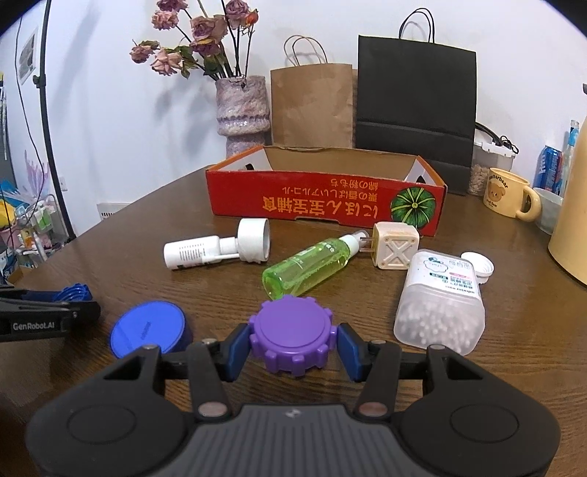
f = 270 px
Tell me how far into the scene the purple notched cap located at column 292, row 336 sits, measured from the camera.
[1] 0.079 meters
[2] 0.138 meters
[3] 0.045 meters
2
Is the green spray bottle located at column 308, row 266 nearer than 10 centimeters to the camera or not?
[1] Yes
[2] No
2
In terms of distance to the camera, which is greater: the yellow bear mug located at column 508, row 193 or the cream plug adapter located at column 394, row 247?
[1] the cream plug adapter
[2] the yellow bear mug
2
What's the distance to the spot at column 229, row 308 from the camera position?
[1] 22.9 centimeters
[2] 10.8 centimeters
1
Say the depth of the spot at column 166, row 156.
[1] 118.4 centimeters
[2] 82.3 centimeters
2
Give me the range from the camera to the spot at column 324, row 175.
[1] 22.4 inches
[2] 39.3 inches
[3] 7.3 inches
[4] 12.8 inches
4
